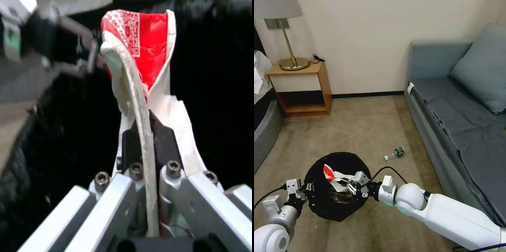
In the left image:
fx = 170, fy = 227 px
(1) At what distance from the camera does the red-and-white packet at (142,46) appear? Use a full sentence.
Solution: Along the camera's viewing axis, the red-and-white packet at (142,46) is 13.6cm out.
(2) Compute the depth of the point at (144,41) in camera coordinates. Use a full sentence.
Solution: Measured from the camera, the point at (144,41) is 13.7cm away.
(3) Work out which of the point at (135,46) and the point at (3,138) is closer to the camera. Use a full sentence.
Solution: Between the point at (135,46) and the point at (3,138), the lens is nearest to the point at (135,46).
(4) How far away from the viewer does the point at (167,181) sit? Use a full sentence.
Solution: In camera coordinates, the point at (167,181) has a depth of 8.4cm.
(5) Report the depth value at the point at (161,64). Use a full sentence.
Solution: From the lens, the point at (161,64) is about 13.8cm away.
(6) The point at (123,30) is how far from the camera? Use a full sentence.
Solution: The point at (123,30) appears at a camera distance of 12.6cm.
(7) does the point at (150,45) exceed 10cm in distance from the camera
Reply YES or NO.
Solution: YES
